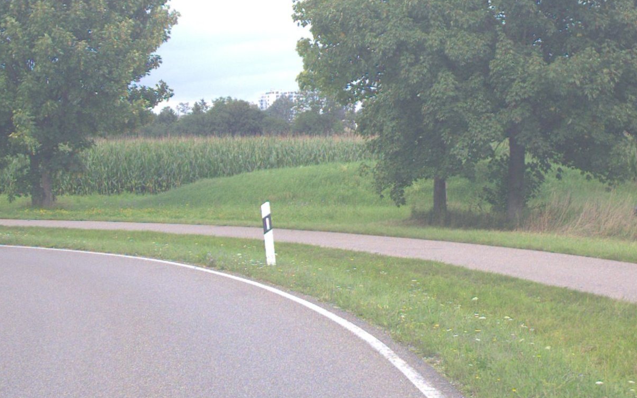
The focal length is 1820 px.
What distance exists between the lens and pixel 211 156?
75.4 metres

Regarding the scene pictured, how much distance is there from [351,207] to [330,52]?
28.3 feet

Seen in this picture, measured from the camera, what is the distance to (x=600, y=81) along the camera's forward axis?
3822cm

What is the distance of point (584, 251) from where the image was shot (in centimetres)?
3117

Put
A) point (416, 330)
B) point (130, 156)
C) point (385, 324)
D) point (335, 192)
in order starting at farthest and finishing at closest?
point (130, 156) → point (335, 192) → point (385, 324) → point (416, 330)

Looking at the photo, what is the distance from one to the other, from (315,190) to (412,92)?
1914 cm

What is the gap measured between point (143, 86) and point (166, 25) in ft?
7.42

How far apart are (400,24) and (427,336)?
81.3 ft

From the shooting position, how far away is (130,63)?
56837 millimetres

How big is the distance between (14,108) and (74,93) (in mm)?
4576

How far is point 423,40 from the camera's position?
38701mm

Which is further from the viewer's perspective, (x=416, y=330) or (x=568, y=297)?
(x=568, y=297)

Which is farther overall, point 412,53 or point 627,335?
point 412,53

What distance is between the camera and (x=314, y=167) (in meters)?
61.7

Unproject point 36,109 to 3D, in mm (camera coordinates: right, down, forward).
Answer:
(-8604, -2726, 55376)

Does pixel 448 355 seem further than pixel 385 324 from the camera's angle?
No

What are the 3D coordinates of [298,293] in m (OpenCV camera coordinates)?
(-0.25, 1.12, 21.67)

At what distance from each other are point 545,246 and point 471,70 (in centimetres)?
770

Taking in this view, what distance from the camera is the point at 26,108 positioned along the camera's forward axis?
185ft

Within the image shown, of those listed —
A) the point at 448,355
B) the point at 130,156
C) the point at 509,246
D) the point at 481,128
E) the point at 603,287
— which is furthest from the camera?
the point at 130,156

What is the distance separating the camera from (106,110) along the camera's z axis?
56986 mm

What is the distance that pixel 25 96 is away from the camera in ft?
183

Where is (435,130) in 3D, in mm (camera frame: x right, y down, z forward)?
(2648, -1547, 41292)
